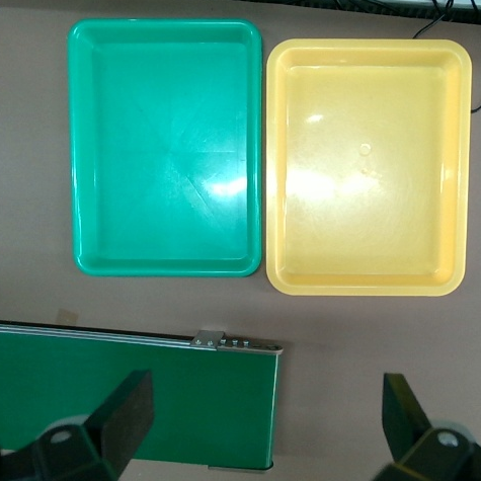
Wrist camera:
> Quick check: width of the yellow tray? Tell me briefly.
I'd estimate 264 mm.
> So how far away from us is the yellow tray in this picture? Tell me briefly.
Approximately 535 mm.
